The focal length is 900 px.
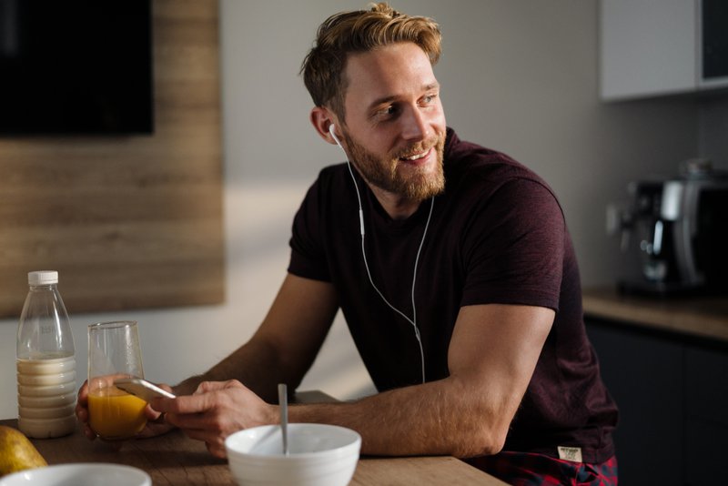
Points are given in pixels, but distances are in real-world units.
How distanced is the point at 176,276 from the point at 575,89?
1657 mm

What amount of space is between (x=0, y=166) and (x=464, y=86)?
5.23 feet

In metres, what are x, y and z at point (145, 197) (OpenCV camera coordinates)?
(-0.70, -0.14, 2.90)

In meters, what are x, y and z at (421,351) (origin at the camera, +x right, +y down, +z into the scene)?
(0.11, 0.20, 1.70)

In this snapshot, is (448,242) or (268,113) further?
(268,113)

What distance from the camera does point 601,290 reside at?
3.35m

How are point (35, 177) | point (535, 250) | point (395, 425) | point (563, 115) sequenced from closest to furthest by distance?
1. point (395, 425)
2. point (535, 250)
3. point (35, 177)
4. point (563, 115)

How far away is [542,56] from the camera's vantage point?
3387 mm

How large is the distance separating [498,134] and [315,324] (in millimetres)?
1659

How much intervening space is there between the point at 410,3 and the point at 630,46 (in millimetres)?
847

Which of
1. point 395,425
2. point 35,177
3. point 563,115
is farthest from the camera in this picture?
point 563,115

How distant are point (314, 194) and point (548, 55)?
5.72 ft

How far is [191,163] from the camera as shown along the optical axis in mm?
2932

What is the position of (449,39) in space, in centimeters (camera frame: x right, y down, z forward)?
(31, -73, 324)

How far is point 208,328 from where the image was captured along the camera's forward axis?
2.99 metres

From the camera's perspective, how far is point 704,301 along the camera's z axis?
116 inches

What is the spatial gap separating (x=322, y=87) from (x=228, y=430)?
0.90m

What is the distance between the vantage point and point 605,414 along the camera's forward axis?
1.67m

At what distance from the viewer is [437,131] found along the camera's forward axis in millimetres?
1687

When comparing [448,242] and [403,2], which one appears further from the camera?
[403,2]

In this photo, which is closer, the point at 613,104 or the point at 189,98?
the point at 189,98

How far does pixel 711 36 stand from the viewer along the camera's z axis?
9.91 ft

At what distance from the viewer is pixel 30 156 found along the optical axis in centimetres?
277
